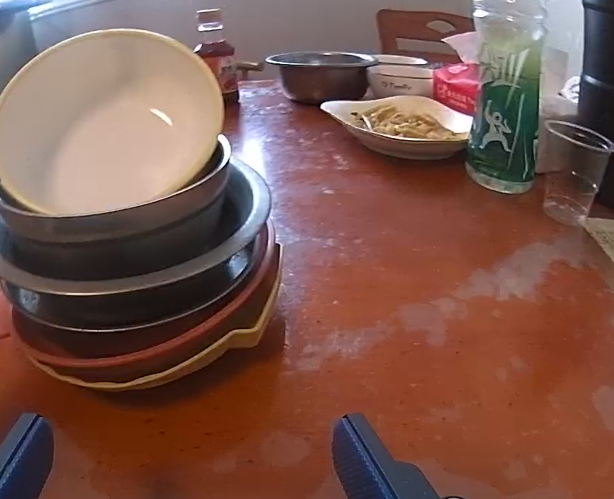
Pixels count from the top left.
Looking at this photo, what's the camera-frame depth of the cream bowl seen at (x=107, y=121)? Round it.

22 centimetres.

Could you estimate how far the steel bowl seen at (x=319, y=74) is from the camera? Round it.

59 centimetres.

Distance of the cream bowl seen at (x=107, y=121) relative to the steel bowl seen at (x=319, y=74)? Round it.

43 centimetres.

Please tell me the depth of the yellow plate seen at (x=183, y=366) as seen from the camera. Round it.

17 centimetres.

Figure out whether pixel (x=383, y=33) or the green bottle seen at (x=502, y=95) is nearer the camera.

The green bottle seen at (x=502, y=95).

